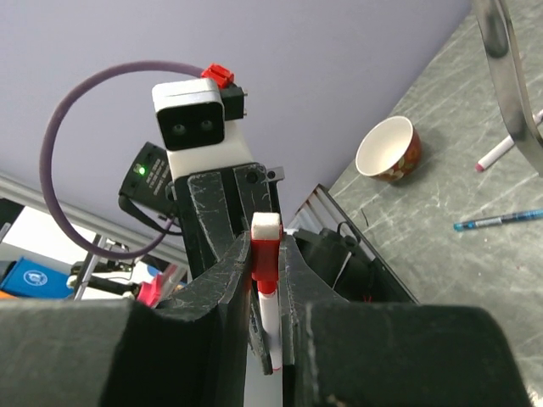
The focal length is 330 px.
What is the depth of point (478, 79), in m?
0.54
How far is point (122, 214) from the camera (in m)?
0.69
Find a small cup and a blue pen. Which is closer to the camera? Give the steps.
Small cup: pixel (389, 153), depth ≈ 59.7 cm
Blue pen: pixel (529, 215), depth ≈ 38.4 cm
Compare the depths: 38.4 < 59.7
Answer: blue pen
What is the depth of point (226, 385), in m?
0.08
